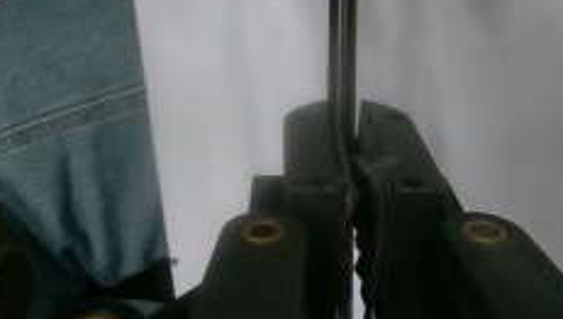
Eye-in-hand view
53 centimeters — is the spot at pixel (123, 84) closer than that to the camera?
a: Yes
b: No
a
Nearer to camera: the spot at pixel (67, 62), or the spot at pixel (559, 152)?
a: the spot at pixel (559, 152)
b: the spot at pixel (67, 62)
a
Which one is deeper in the image, the spot at pixel (218, 69) or the spot at pixel (23, 45)?
a: the spot at pixel (218, 69)
b: the spot at pixel (23, 45)
b
